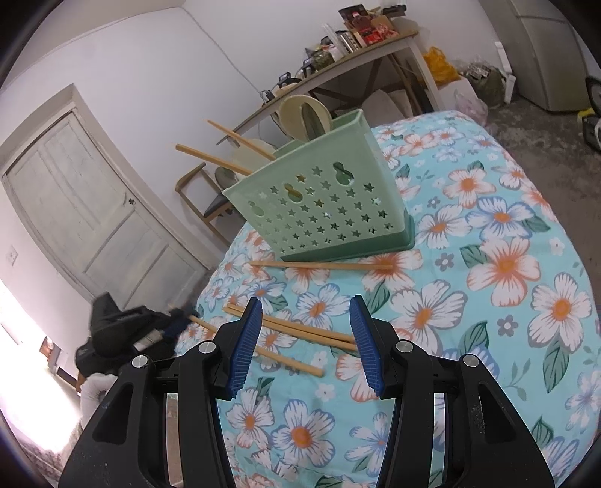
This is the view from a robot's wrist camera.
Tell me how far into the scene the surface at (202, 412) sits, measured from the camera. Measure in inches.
Depth: 1.8 in.
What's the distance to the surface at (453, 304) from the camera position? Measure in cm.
About 15.0 cm.
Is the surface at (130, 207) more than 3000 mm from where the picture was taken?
no
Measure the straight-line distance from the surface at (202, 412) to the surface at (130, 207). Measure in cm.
It comes to 183.8 cm.
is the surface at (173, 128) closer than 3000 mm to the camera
yes
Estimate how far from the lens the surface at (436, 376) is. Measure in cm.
Looks like 6.3 cm.
